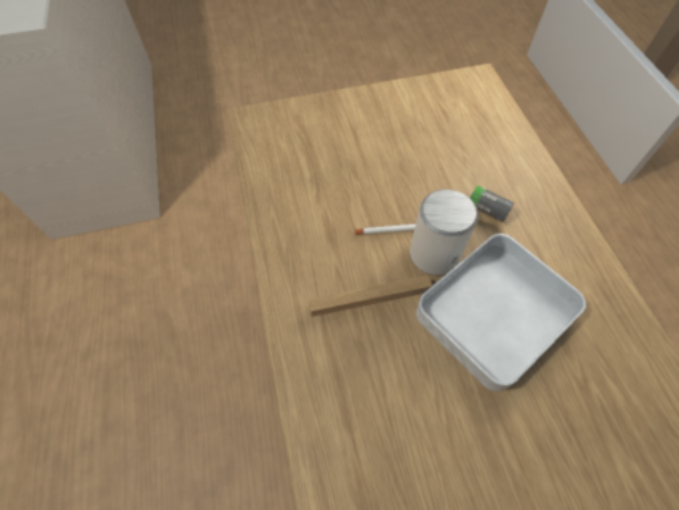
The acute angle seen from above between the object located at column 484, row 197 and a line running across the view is 35 degrees.
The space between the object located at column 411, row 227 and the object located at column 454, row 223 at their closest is 0.006 metres.
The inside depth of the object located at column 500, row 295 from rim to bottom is 0.029 metres.
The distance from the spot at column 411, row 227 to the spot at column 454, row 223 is 0.125 metres.
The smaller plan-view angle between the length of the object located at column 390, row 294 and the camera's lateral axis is 13 degrees.
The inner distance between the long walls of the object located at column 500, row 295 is 0.148 metres.
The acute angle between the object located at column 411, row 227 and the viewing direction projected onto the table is 85 degrees.
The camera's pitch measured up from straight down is 31 degrees.
